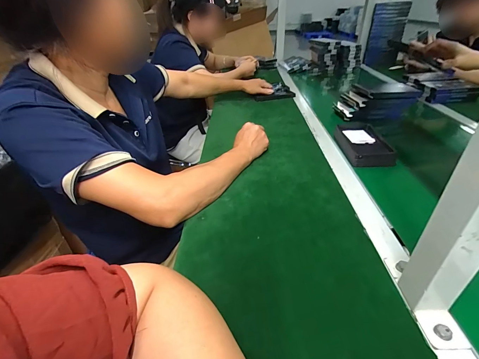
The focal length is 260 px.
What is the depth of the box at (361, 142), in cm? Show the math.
Edges: (336, 127), (395, 164)
True span ≈ 17.3 cm
Span in the image = √((395 - 336)² + (164 - 127)²) = 70 px
Depth = focal length × true span / span in the image = 260 × 17.3 / 70 = 64.3 cm
